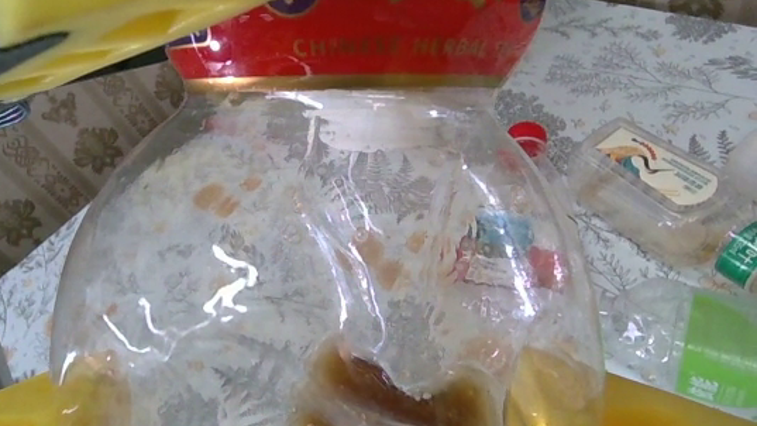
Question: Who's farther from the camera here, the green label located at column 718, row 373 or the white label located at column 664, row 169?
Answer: white label

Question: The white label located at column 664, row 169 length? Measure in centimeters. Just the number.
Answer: 7.5

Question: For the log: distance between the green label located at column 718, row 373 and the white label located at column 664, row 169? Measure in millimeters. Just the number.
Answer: 134

